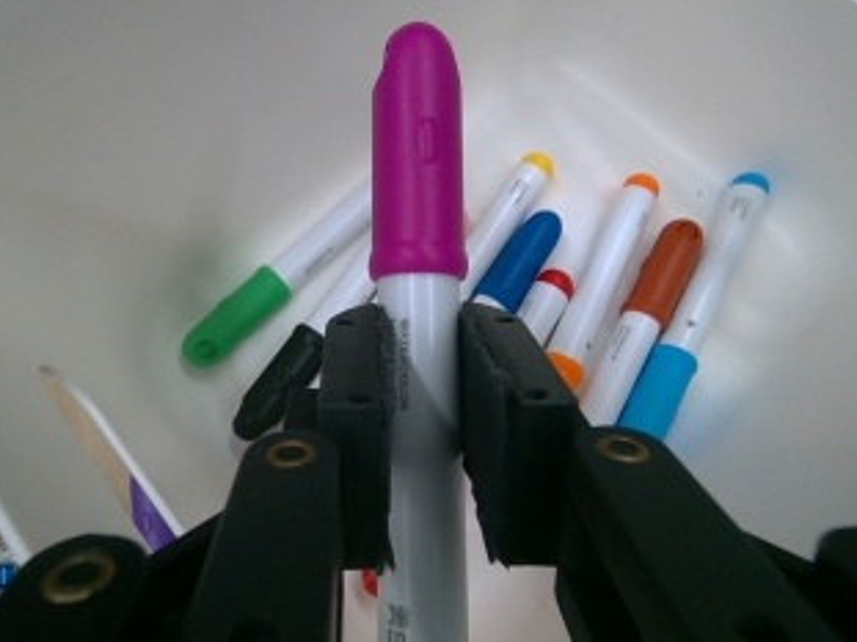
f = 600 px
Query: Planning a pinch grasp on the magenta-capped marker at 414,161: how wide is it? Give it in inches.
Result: 0.6 in
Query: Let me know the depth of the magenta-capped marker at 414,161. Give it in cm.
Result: 10.6 cm
